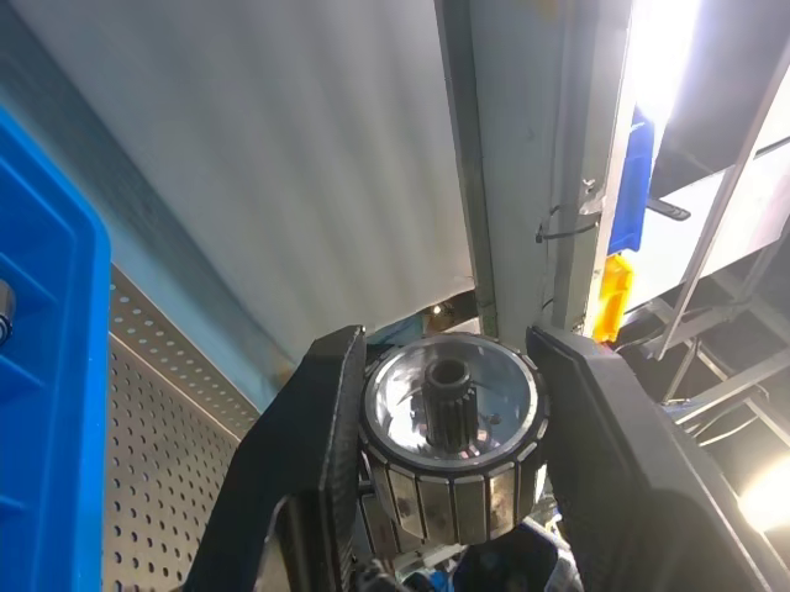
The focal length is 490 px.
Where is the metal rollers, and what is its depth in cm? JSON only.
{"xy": [451, 437], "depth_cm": 8.0}
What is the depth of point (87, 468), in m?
0.18
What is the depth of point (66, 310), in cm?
23.5
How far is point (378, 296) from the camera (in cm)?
92.7
